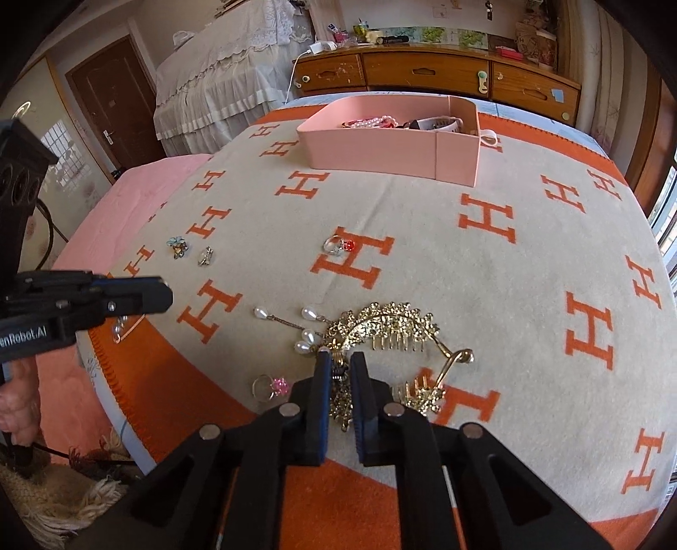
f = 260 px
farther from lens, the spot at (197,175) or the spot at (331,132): The spot at (197,175)
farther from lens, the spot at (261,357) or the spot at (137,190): The spot at (137,190)
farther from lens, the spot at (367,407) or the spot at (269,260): The spot at (269,260)
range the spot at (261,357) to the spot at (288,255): 78 mm
